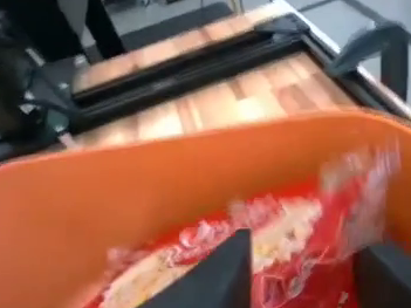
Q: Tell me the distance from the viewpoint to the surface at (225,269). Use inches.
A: 3.0 in
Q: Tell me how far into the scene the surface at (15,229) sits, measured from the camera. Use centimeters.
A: 25.8 cm
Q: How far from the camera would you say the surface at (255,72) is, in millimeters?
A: 481 mm
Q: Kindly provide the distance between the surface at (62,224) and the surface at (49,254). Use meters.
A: 0.026 m
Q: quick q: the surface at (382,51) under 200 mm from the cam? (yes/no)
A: No
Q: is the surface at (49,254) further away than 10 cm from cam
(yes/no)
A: Yes
